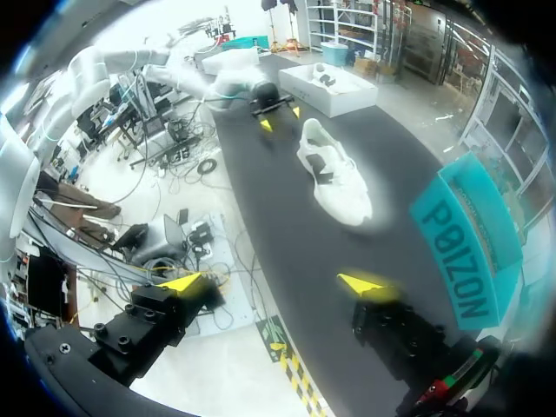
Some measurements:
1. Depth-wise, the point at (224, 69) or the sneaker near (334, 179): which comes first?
sneaker near (334, 179)
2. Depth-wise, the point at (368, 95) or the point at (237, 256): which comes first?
point at (368, 95)
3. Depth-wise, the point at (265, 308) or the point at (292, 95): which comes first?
point at (292, 95)
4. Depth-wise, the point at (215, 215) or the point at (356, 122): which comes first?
point at (356, 122)
